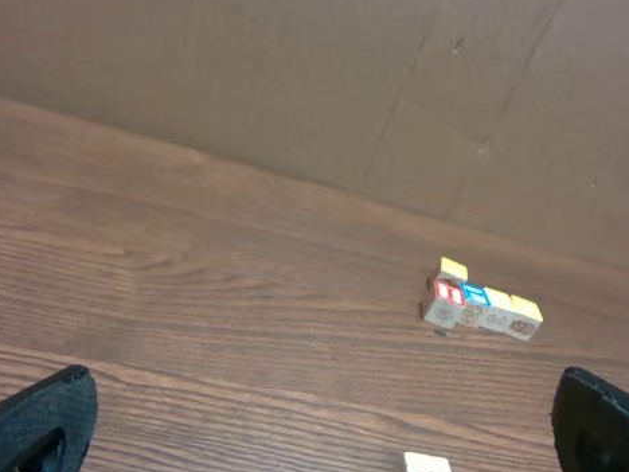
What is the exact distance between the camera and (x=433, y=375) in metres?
0.362

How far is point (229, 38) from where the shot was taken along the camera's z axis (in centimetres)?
53.3

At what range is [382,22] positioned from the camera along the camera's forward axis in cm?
52.7

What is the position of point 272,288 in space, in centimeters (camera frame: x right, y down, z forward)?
(-3.8, 4.7, 39.3)

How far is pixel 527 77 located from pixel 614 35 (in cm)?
11.4

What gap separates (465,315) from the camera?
0.434m

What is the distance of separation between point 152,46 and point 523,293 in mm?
552

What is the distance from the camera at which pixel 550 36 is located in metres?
0.543

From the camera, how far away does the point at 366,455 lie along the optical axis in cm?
27.9

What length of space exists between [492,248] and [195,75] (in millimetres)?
472

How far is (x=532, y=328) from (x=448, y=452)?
207mm

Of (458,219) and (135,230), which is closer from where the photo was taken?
(135,230)

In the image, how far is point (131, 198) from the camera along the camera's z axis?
445mm

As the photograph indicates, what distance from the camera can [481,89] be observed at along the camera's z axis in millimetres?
574

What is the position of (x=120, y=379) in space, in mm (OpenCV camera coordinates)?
(-120, 89, 270)

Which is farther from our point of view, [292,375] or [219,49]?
[219,49]

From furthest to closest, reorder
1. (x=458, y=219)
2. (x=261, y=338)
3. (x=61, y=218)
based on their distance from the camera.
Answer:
1. (x=458, y=219)
2. (x=61, y=218)
3. (x=261, y=338)

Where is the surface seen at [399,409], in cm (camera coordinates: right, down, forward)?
(6.3, 12.7, 31.9)

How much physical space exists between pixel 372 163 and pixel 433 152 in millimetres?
87

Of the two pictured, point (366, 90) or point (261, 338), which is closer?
point (261, 338)

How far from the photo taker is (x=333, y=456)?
0.271 m

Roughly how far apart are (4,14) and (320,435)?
58.4 cm

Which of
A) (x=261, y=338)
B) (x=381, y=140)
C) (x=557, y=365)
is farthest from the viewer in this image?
(x=381, y=140)
